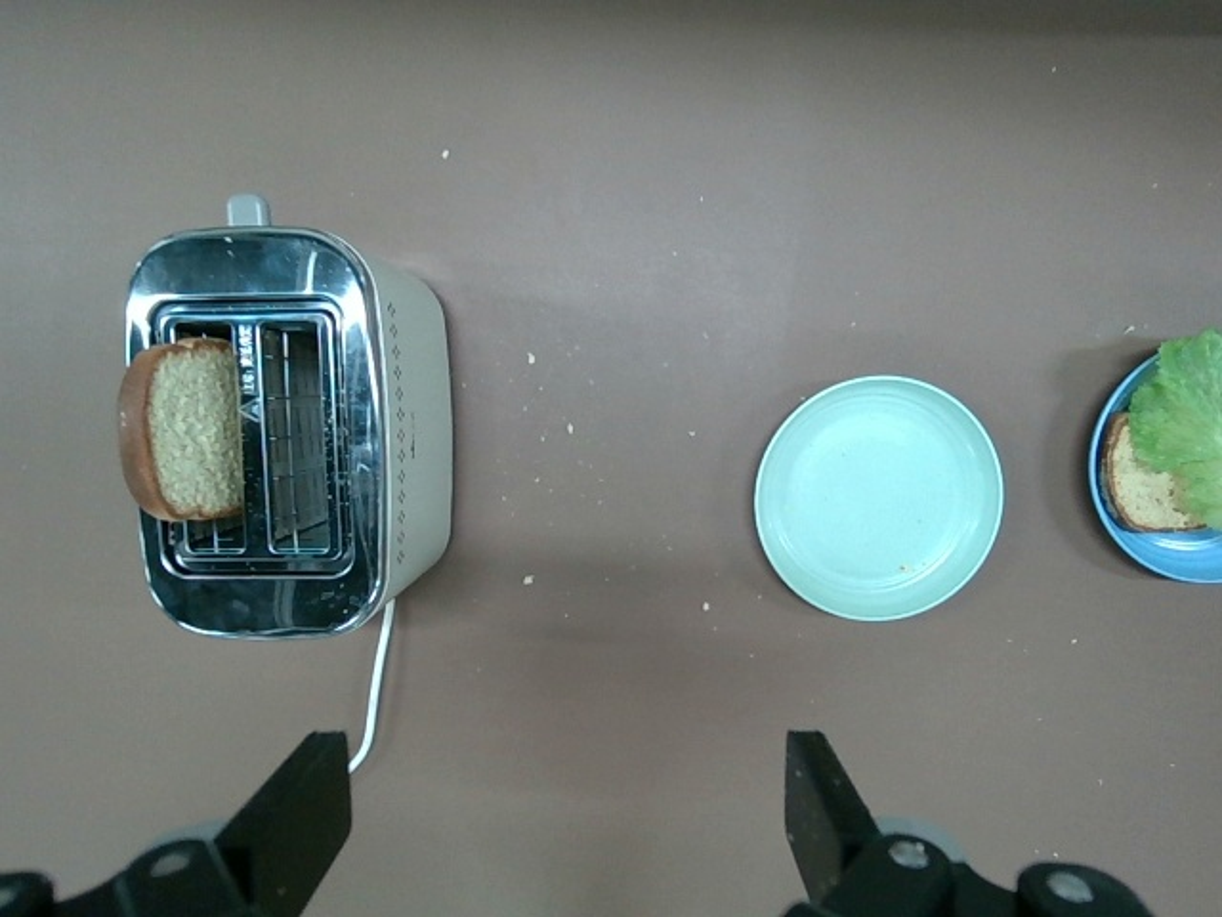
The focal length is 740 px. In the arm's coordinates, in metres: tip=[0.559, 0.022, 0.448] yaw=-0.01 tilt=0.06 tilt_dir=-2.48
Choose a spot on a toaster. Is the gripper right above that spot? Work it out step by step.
Toaster: pixel (392, 459)
Spot straight below the gripper: (629, 474)
Offset right in the picture ≈ -0.138 m
Offset up in the picture ≈ 0.035 m
Picture right, in the arm's axes = (cos(yaw), sin(yaw)) = (cos(-0.01), sin(-0.01)) = (1.000, -0.010)
Picture up, in the arm's axes = (-sin(yaw), cos(yaw)) = (0.010, 1.000)
Move = offset right × picture right + offset up × picture up = -0.138 × (1.000, -0.010) + 0.035 × (0.010, 1.000) = (-0.138, 0.036) m
Target = tip + move = (0.559, 0.022) + (-0.138, 0.036) = (0.421, 0.058) m
Length of the move = √((-0.138)² + 0.036²) = 0.143 m
Lined up (within 0.02 m)? 0.143 ≥ 0.02, so no
